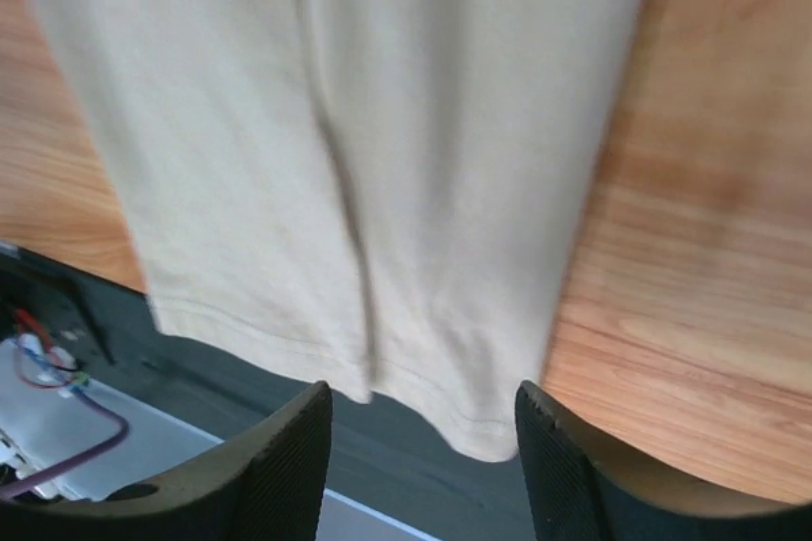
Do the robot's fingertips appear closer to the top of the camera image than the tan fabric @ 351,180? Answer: no
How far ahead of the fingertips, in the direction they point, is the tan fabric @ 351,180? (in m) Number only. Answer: 0.068
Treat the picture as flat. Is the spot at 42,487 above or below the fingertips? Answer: below
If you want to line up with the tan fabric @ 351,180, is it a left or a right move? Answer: left
